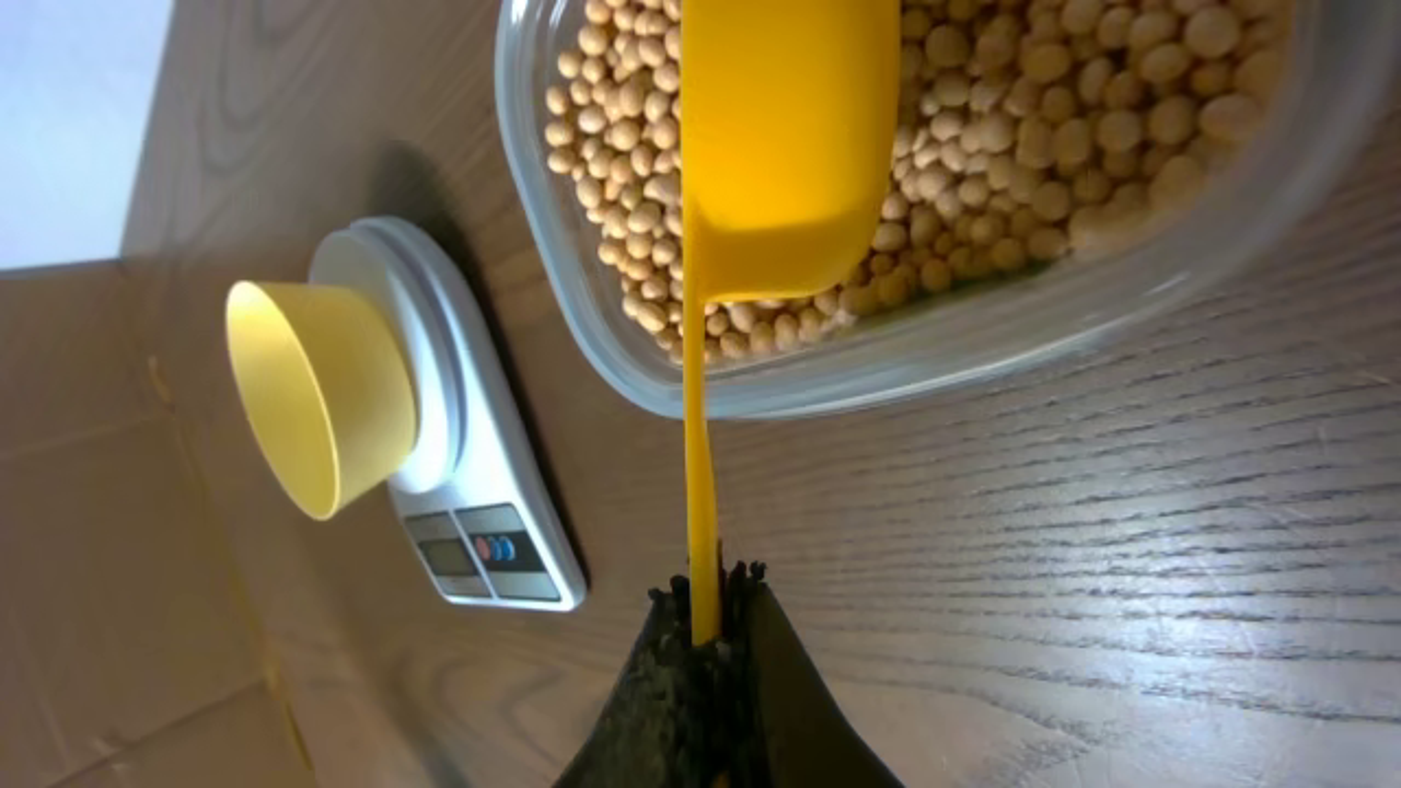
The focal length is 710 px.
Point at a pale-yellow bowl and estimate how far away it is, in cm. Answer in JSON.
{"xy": [314, 349], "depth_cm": 30.0}
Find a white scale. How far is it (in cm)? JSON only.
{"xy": [469, 493], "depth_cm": 36.6}
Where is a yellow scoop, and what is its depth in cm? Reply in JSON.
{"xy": [791, 75], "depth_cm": 10.1}
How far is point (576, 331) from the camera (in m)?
0.180
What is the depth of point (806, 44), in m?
0.100
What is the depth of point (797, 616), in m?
0.262
